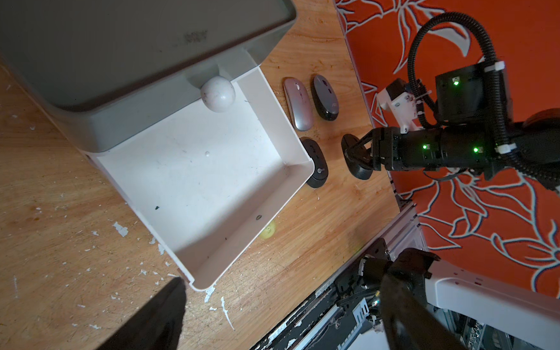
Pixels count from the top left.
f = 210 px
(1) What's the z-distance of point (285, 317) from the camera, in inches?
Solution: 15.3 in
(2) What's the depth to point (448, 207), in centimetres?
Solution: 62.7 cm
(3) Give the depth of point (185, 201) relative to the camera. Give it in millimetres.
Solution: 261 mm
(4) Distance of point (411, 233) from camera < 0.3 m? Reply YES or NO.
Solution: NO
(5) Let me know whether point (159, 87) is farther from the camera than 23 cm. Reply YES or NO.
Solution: NO
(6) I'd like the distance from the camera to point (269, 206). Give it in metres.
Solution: 0.305 m
